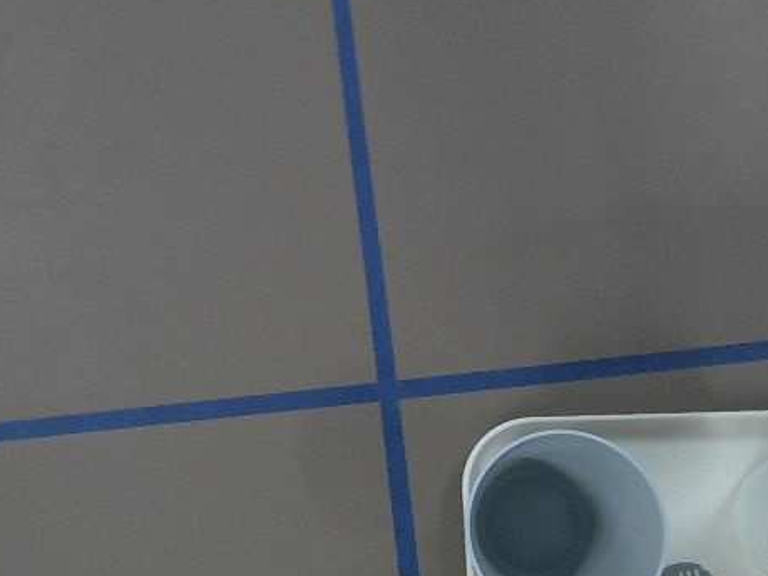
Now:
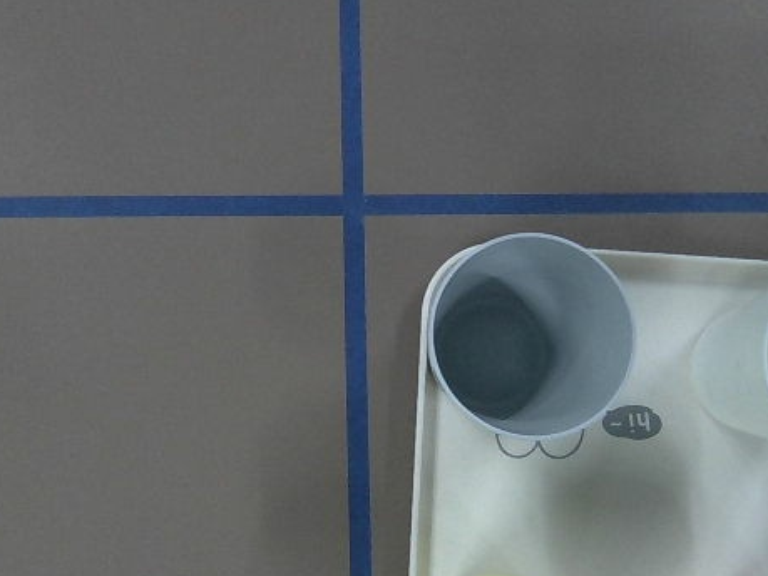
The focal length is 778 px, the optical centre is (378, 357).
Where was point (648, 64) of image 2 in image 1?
[654, 229]
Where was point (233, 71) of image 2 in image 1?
[269, 280]
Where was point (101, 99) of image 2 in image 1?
[153, 318]
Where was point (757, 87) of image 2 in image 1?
[763, 239]
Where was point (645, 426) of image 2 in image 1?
out of view
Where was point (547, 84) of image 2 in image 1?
[560, 259]
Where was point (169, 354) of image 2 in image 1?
[229, 550]
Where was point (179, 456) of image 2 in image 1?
out of view
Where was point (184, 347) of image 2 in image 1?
[242, 542]
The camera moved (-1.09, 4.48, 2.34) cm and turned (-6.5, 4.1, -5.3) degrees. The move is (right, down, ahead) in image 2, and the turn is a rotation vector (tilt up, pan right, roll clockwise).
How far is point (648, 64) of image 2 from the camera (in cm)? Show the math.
Match in image 1: (654, 229)
Lens distortion: small
Corrected for the turn = (654, 229) rotated by (6.5, -4.1, 5.3) degrees = (613, 164)
Parallax in y = 164 − 64 = 100 px
Pixels from centre = 164 − 357 = -193 px
Depth = (focal length × move down − pixels from centre × move ahead) / parallax = (778 × 4.48 − (-193) × 2.34) / 100 = (3485.44 − (-451.62)) / 100 = 3937.06 / 100 = 39.4 cm
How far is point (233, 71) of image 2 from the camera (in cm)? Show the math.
Match in image 1: (269, 280)
Lens distortion: small
Corrected for the turn = (269, 280) rotated by (6.5, -4.1, 5.3) degrees = (221, 175)
Parallax in y = 175 − 71 = 104 px
Pixels from centre = 175 − 357 = -182 px
Depth = (focal length × move down − pixels from centre × move ahead) / parallax = (778 × 4.48 − (-182) × 2.34) / 104 = (3485.44 − (-425.88)) / 104 = 3911.32 / 104 = 37.6 cm
